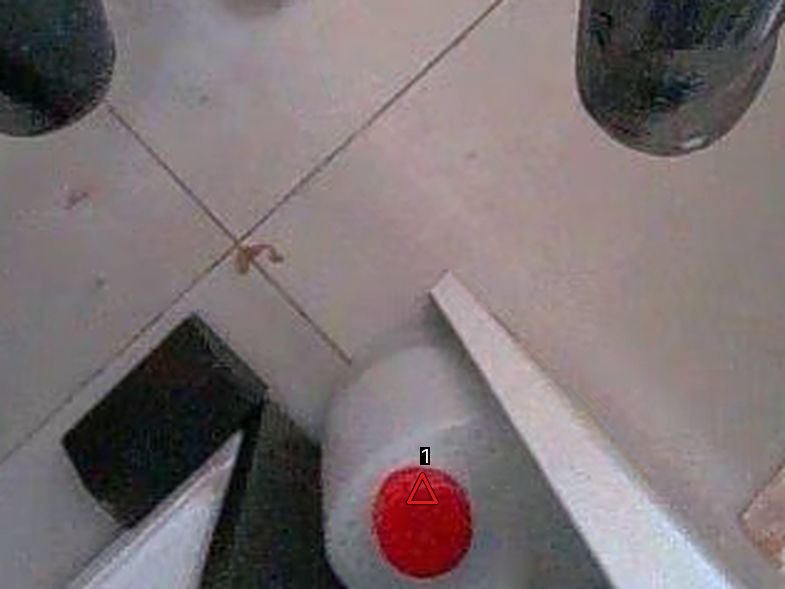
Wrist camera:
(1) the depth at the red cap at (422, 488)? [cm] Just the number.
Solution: 44.9
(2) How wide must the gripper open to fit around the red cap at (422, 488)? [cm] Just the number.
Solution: 4.4
